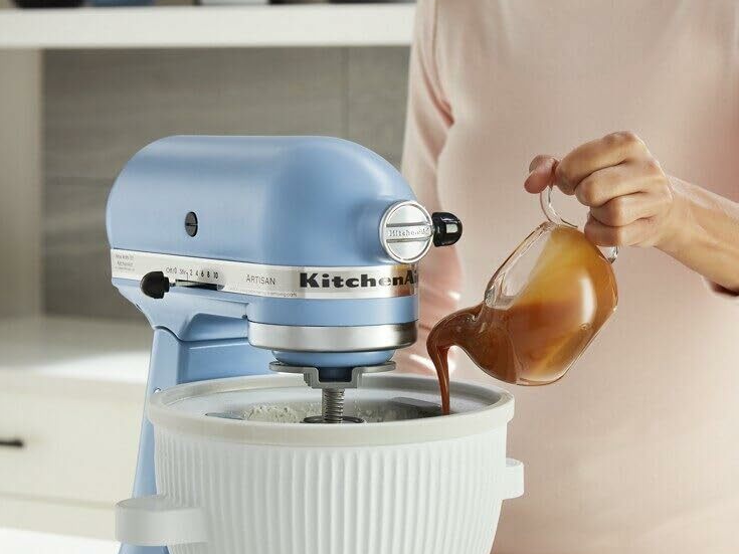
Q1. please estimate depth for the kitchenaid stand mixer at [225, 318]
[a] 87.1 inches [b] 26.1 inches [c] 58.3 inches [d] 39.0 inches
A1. c

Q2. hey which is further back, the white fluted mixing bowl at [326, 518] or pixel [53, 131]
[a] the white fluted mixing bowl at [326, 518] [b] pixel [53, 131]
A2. b

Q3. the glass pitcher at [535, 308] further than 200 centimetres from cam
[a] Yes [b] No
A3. b

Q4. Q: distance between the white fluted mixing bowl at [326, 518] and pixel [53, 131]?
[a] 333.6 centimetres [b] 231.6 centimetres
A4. b

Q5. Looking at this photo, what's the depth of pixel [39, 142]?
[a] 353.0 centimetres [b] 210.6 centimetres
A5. a

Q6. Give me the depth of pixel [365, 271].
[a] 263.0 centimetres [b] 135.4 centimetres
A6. b

